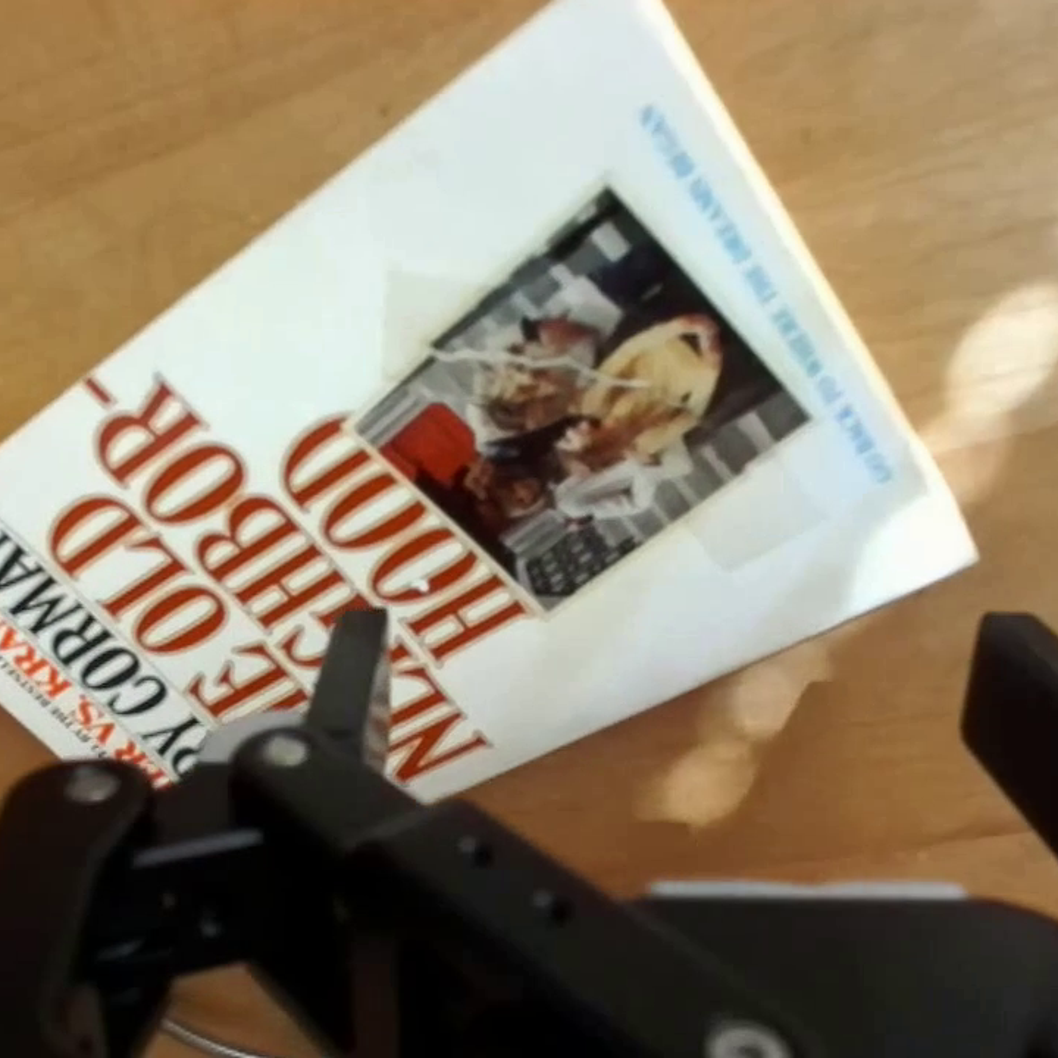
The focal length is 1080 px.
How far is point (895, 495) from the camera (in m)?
0.169
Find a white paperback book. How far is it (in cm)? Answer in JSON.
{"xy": [512, 416], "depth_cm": 17.3}
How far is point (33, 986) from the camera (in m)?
0.082
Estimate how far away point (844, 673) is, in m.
0.204
